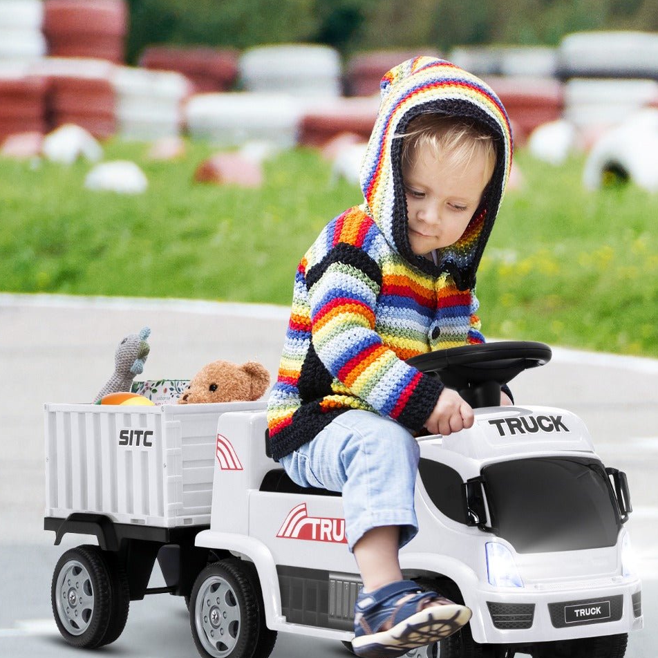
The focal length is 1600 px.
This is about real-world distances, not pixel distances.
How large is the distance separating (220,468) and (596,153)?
15519mm

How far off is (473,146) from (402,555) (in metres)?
1.14

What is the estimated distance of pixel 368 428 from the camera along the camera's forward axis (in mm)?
4242

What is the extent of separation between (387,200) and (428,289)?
31 centimetres

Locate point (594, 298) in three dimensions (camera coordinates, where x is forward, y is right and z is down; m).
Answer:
(14.40, 2.39, -0.27)

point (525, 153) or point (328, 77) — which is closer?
point (525, 153)

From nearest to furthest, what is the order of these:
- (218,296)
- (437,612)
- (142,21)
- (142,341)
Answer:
1. (437,612)
2. (142,341)
3. (218,296)
4. (142,21)

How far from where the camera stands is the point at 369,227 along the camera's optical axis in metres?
4.41

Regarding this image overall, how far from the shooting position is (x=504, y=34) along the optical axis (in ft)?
167

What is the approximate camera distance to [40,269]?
697 inches

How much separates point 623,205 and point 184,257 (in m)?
4.94

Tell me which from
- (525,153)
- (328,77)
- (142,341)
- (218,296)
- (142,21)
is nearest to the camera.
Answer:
(142,341)

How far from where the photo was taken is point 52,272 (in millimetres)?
17597

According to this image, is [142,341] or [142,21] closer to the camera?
[142,341]

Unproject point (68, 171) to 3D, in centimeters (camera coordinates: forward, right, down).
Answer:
(2231, -362, -218)

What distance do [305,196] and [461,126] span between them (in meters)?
15.5

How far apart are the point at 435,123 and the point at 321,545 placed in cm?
125

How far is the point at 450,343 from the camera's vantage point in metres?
4.61

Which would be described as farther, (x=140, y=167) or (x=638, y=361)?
(x=140, y=167)

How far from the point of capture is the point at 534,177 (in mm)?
21145

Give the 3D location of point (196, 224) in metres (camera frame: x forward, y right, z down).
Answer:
(18.44, -1.52, -1.20)

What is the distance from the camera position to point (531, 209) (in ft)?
60.3

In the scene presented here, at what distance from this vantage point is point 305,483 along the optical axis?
15.1 feet
